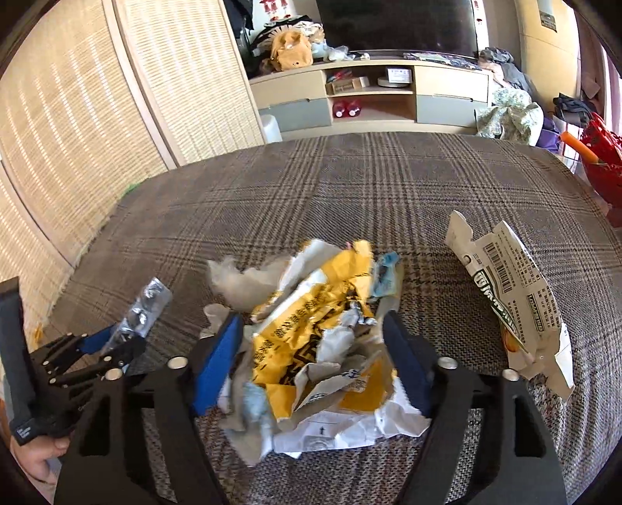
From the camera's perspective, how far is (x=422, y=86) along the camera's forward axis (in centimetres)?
94.6

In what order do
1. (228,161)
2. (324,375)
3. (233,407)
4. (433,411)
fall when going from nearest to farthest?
(433,411) < (324,375) < (233,407) < (228,161)

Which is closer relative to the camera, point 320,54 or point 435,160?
point 435,160

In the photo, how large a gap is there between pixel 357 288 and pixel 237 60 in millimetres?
1031

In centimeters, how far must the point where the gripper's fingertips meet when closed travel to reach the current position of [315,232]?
11.6

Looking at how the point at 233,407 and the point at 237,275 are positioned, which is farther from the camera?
the point at 237,275

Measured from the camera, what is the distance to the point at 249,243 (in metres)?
0.24

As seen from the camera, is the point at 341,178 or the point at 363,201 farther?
the point at 341,178

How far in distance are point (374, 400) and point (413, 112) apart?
147.9 cm

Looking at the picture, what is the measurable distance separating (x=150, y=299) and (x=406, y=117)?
4.897 ft

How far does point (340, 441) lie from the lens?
0.09m

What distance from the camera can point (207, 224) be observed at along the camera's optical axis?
0.28 meters

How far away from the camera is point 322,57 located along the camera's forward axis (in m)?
1.08

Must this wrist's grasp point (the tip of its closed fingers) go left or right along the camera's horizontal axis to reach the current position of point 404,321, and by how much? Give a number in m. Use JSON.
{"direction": "right", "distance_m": 0.064}

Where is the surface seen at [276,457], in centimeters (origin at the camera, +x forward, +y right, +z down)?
(10.7, -2.1, 12.4)

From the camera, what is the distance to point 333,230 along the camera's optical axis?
0.23 metres

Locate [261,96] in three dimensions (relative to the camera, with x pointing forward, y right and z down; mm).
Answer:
(1172, -292, -946)

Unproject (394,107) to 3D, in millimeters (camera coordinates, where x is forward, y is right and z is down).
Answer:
(1252, 540, -946)

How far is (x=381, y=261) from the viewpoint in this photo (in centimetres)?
17.4

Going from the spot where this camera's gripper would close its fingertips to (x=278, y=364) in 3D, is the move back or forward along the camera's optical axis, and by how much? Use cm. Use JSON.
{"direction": "back", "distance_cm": 3.8}

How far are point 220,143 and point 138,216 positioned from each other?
0.51m

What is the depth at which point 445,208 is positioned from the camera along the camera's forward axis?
216 millimetres

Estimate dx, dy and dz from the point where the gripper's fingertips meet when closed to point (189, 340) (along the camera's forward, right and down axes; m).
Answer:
(0.047, -0.103, 0.036)

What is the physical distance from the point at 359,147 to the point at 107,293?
426 mm

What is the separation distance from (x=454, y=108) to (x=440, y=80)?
186 mm

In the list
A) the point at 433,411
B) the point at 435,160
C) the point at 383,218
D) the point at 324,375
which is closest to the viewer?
the point at 433,411

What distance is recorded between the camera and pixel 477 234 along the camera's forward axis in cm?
18.5
